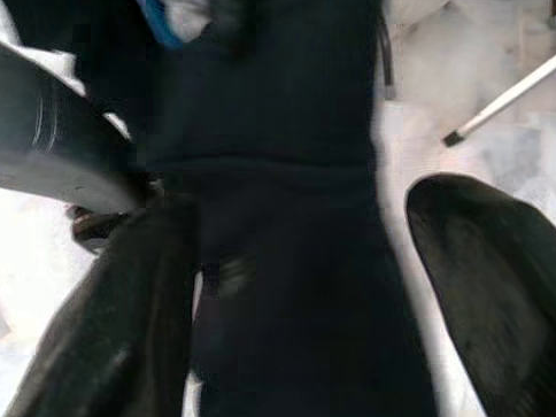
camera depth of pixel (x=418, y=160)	93.4 centimetres
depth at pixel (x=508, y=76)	101.7 centimetres
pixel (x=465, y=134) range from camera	92.8 centimetres
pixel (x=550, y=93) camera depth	101.0 centimetres
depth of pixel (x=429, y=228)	9.2 centimetres
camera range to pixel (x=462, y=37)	104.7 centimetres
